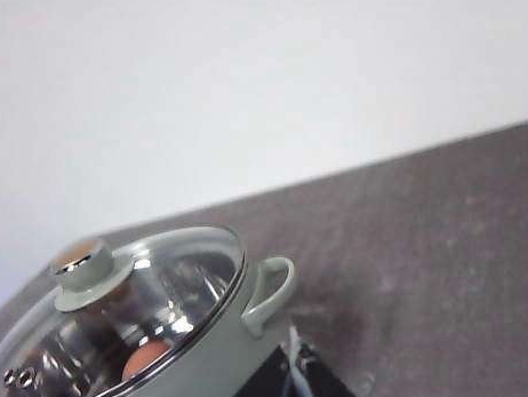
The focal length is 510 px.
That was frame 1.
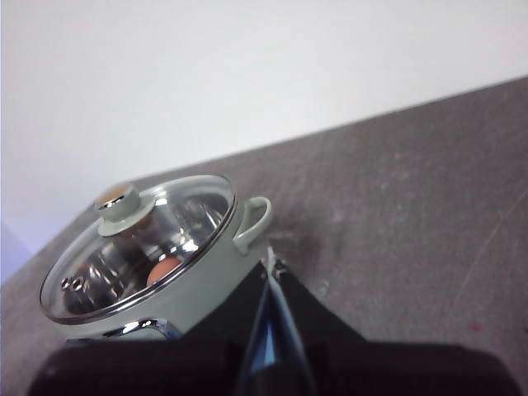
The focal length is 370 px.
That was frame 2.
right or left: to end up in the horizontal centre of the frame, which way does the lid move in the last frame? right
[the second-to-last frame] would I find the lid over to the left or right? left
